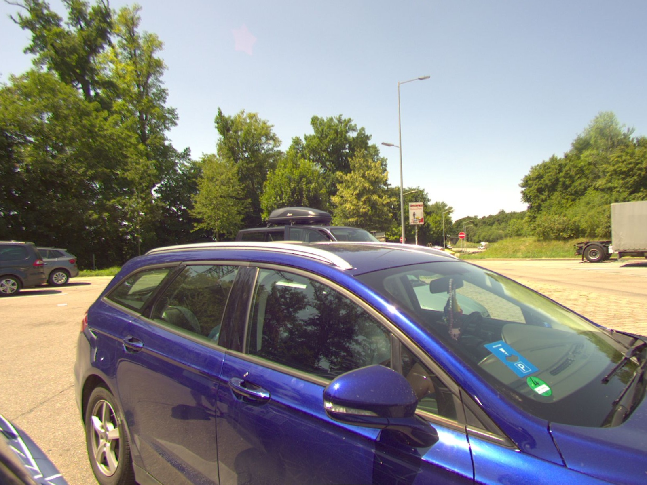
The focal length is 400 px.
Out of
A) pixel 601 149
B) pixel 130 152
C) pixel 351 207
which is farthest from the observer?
pixel 601 149

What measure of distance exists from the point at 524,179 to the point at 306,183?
2941 cm

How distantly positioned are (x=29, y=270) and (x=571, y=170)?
50.5m

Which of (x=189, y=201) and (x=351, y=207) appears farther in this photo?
(x=189, y=201)

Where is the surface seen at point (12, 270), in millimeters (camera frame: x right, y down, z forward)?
(-9785, 870, 13184)

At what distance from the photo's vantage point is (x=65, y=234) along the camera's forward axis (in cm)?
2849

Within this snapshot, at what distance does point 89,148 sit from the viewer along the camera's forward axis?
30595 millimetres

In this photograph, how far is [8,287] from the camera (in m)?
13.1

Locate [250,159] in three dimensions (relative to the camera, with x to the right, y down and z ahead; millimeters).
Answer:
(-8693, -9668, 48484)

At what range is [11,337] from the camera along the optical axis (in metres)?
7.01

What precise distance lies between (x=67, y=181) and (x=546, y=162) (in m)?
49.4

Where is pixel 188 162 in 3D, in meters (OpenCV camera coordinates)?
(-14.43, -8.38, 43.98)

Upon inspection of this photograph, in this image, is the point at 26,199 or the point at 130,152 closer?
the point at 26,199

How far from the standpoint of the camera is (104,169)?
27.2 m

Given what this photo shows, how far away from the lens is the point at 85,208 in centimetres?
2530

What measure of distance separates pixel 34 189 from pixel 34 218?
1.89m

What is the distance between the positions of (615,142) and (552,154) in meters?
7.09

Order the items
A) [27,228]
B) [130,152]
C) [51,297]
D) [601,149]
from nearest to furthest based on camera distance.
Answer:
[51,297]
[27,228]
[130,152]
[601,149]

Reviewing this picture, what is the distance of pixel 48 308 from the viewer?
10366 millimetres

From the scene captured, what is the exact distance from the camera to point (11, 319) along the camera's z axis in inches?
351

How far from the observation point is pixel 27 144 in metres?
26.2

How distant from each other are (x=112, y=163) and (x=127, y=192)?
3856 mm

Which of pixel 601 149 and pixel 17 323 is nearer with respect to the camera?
pixel 17 323
